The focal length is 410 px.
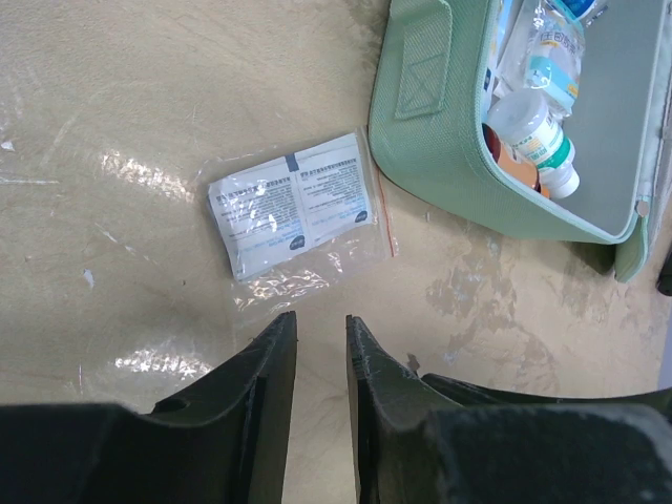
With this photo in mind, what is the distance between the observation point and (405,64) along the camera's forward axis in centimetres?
23.2

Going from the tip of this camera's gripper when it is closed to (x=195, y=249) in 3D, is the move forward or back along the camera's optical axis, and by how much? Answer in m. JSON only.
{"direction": "forward", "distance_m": 0.054}

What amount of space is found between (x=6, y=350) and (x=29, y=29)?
0.412 ft

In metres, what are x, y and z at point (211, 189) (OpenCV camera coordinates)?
(-0.063, -0.032, 0.196)

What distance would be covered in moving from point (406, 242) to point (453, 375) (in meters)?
0.12

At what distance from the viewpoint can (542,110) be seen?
288 millimetres

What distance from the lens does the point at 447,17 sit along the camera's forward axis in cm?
20.8

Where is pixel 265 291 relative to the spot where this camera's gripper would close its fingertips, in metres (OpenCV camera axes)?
(-0.035, -0.005, 0.077)

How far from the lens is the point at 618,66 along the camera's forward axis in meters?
0.35

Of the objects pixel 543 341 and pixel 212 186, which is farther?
pixel 543 341

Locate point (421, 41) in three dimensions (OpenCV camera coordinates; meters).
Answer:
(0.043, -0.117, 0.223)

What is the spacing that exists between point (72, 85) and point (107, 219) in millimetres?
56

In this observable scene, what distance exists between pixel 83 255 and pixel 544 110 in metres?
0.30

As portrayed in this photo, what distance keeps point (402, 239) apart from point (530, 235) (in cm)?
12.2

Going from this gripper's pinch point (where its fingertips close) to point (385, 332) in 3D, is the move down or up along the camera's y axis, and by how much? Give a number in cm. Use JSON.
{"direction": "down", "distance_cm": 2.9}

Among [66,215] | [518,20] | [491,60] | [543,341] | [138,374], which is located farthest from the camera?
[543,341]

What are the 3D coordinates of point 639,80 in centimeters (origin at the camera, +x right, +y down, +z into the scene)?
(24.8, -14.6, 33.8)

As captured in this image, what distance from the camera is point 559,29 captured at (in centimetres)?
31.3

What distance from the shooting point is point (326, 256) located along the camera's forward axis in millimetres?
248

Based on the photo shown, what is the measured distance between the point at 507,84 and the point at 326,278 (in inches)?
8.65

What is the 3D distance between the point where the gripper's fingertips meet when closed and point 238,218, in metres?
0.08

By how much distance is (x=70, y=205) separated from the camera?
0.17 meters

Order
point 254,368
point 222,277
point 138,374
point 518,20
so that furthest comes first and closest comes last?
point 518,20
point 222,277
point 138,374
point 254,368

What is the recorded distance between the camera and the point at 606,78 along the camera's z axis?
0.36m

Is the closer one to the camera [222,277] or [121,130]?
[121,130]

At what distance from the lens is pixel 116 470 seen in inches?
1.44
